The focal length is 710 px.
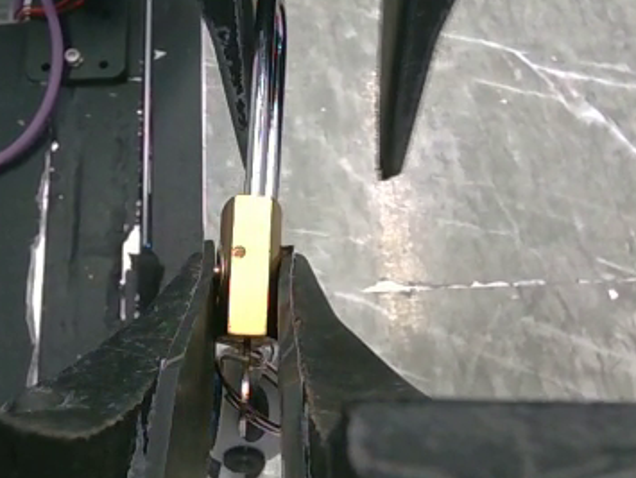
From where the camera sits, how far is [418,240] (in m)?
0.457

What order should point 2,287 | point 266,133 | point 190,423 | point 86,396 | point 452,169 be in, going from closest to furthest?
point 86,396
point 190,423
point 266,133
point 2,287
point 452,169

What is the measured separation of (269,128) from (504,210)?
0.343 meters

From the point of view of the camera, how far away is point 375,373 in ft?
0.283

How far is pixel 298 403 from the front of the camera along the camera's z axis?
7.9cm

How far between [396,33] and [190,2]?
1.281 ft

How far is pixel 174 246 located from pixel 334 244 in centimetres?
10.3

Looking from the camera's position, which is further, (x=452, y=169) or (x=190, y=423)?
(x=452, y=169)

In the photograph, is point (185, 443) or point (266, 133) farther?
point (266, 133)

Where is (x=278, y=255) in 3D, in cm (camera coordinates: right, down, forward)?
(-0.8, 0.3, 13.8)

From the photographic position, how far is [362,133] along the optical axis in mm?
473

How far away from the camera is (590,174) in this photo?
18.56 inches

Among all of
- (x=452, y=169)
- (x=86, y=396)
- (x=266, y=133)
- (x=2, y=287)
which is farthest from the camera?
(x=452, y=169)

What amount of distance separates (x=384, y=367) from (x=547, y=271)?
39.0 cm

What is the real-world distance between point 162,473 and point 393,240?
0.387 meters

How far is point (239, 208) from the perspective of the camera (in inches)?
5.22

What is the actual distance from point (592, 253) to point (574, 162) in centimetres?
6.2

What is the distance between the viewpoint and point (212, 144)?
470mm

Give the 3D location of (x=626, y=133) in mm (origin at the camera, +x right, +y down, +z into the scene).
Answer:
(206, -71, 480)

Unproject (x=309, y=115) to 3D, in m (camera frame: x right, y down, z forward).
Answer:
(-0.006, -0.084, 0.475)

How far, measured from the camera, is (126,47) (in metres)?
0.476

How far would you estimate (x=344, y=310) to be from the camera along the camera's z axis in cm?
44.4
